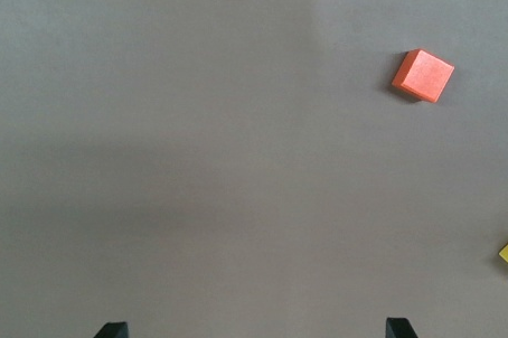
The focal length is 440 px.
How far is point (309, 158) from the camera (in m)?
0.58
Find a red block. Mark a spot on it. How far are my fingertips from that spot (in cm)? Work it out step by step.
Where the fingertips would meet: at (260, 327), depth ≈ 16.4 cm
Red block: at (422, 75), depth ≈ 51.7 cm
Ahead = object depth − fingertip depth = 51.7 − 16.4 = 35.3 cm
Right of the fingertips ≈ 17.1 cm
Down from the fingertips ≈ -16.8 cm
Straight-line distance = √(ahead² + right² + down²) = √(35.3² + 17.1² + (-16.8)²) = 42.7 cm
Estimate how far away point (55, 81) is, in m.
0.56
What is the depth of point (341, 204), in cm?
59.7
